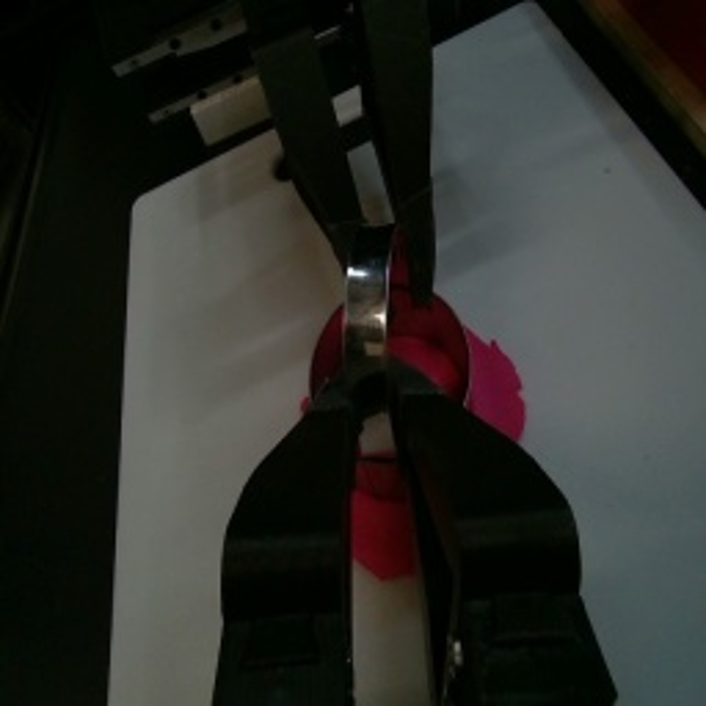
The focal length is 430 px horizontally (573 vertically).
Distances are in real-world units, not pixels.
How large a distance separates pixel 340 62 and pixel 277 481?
0.704 feet

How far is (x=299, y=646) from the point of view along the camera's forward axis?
0.068 metres

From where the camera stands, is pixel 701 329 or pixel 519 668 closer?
pixel 519 668

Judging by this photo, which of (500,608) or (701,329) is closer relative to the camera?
(500,608)

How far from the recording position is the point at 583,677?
6.3 centimetres

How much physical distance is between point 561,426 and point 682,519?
0.128 ft

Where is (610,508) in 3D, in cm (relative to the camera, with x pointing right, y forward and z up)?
(8.3, 13.7, -3.7)

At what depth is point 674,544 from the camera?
13.0 centimetres

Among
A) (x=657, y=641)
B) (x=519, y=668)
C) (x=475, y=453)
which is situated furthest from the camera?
(x=657, y=641)

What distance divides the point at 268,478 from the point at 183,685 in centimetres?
9.3

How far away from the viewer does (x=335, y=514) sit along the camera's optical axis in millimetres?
76

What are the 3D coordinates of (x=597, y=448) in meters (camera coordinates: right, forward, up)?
(0.082, 0.144, -0.024)

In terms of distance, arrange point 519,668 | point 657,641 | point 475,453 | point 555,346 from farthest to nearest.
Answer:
1. point 555,346
2. point 657,641
3. point 475,453
4. point 519,668

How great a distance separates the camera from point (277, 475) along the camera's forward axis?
0.088 metres

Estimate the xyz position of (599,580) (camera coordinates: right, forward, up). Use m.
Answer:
(0.076, 0.131, -0.052)

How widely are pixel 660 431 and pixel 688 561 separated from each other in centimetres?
3.1

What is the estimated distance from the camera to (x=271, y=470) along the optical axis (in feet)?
0.295

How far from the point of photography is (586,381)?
153 millimetres

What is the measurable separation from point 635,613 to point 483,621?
0.084 metres

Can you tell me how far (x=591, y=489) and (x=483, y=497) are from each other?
0.276 feet

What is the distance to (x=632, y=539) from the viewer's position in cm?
13.3

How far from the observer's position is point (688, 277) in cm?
15.8

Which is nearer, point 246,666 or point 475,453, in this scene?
point 246,666
